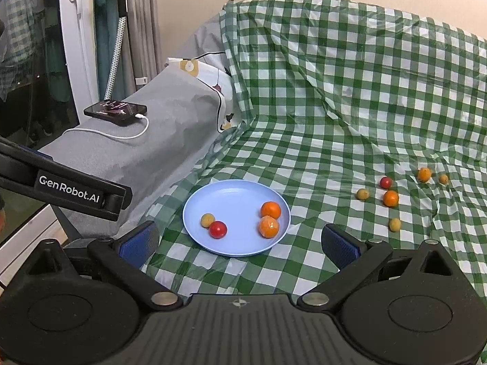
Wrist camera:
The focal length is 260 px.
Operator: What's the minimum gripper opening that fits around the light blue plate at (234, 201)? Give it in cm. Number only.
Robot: 20
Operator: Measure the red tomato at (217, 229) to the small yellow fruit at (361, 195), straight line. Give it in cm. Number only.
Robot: 32
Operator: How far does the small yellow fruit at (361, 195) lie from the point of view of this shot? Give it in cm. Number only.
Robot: 52
